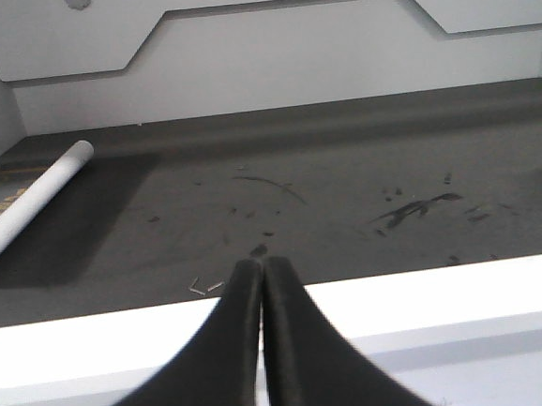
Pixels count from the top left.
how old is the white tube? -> can't tell from the photo
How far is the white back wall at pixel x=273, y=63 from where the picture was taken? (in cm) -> About 102.2 cm.
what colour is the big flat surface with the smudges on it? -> dark grey, nearly black
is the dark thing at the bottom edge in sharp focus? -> No, it's blurry.
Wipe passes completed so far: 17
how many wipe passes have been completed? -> 17 passes
